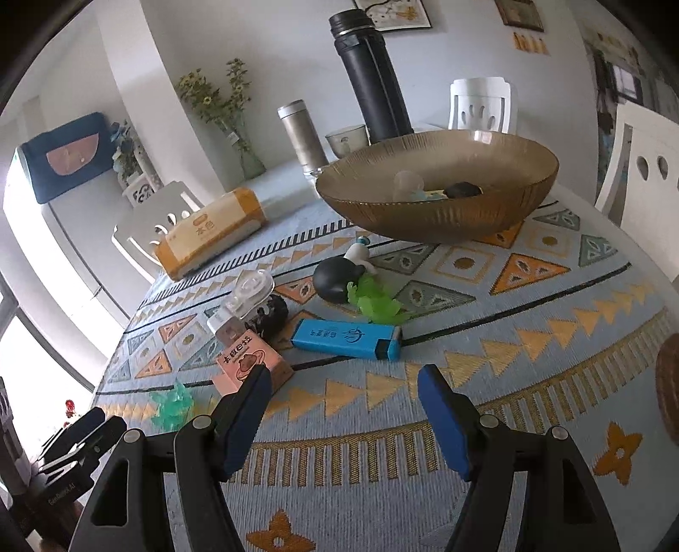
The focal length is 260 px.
Which side of the image would the green toy at <368, 296> move toward on its way to the brown woven bowl at <514, 171>, the left or the right? Answer: Right.
In image coordinates, must the brown woven bowl at <514, 171> move up or down to reach the green toy at <368, 296>? Answer: Down.
